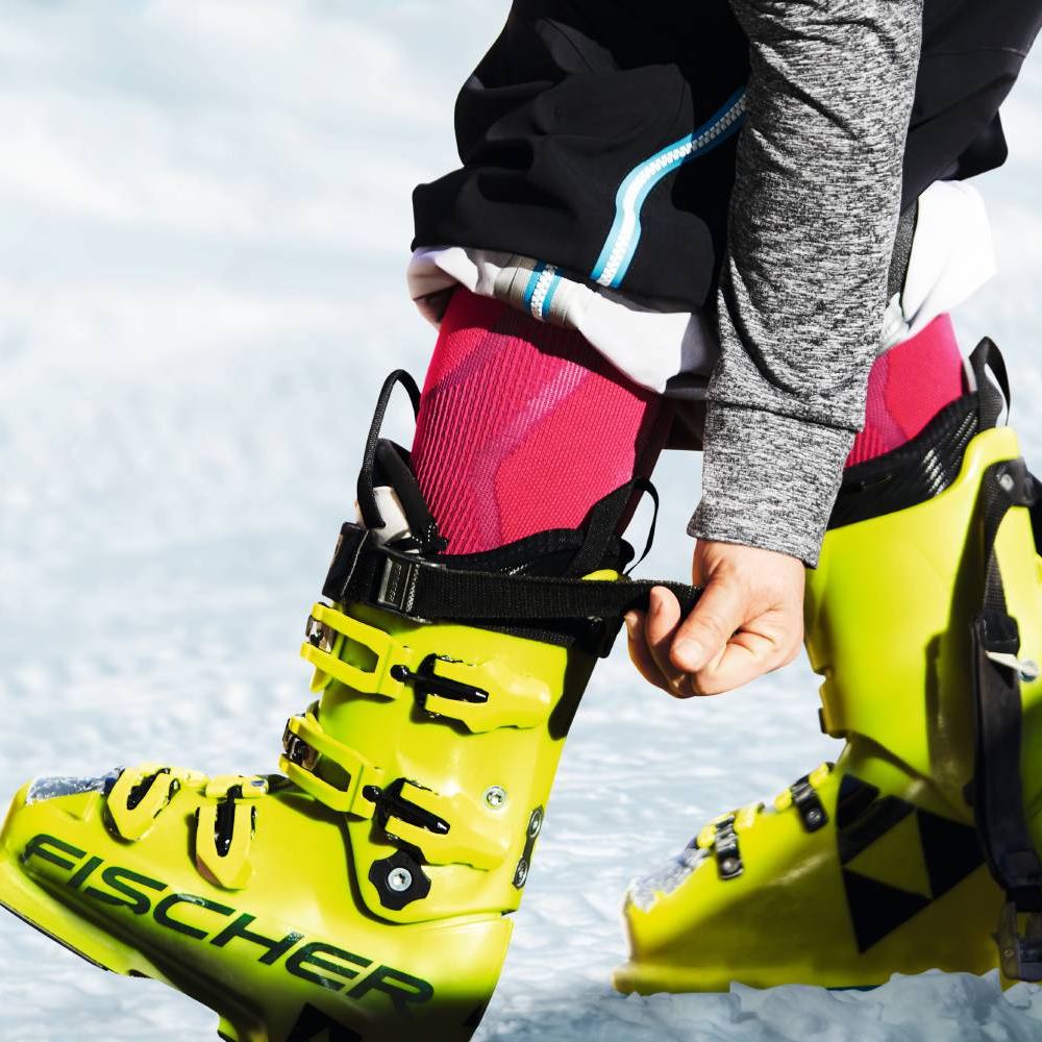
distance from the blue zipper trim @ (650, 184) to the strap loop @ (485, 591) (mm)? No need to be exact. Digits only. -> 222
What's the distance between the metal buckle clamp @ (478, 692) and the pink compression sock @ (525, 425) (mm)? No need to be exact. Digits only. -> 139
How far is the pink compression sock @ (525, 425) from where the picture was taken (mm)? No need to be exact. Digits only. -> 1189
